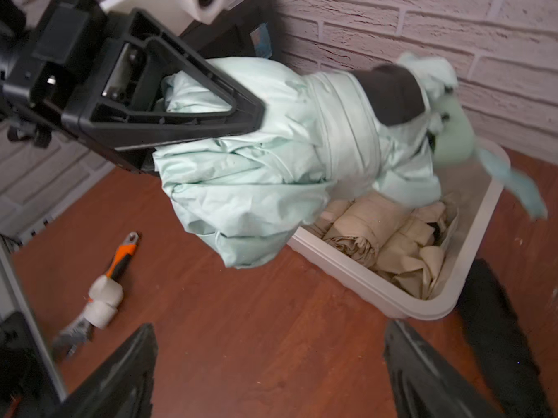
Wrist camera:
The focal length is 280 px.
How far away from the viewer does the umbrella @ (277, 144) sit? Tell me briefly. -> About 15.8 cm.
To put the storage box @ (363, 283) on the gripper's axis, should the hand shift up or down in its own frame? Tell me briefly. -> Go down.
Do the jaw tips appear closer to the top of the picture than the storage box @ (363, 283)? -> No.
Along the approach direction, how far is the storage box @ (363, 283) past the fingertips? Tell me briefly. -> Still 13.6 cm.
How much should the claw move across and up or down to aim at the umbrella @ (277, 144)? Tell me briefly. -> Adjust 0.1 cm to the right and 3.5 cm up.
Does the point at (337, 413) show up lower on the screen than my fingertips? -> Yes.
